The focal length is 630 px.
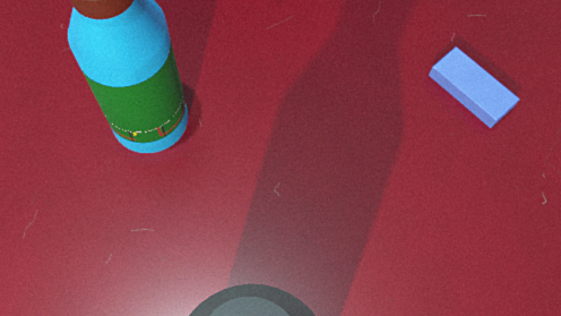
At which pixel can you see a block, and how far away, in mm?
(473, 87), 394 mm

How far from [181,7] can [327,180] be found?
0.521 feet

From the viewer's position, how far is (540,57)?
41.8 cm

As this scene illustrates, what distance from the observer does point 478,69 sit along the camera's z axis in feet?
1.31

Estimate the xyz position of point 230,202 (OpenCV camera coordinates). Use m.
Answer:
(-0.030, 0.026, 0.372)

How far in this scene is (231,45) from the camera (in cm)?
41.6

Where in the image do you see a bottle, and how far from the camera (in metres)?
(124, 52), 0.289 metres

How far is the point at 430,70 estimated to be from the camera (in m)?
0.41

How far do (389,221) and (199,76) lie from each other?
15.2cm

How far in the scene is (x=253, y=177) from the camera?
379mm

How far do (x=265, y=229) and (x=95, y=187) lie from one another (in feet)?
0.35

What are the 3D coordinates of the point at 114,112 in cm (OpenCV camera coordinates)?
(-9.0, -2.5, 33.7)

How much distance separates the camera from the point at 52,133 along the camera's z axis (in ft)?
1.27

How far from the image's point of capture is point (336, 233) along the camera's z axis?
36.7 cm

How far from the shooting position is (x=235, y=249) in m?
0.36

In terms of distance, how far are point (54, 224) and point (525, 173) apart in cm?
28.3
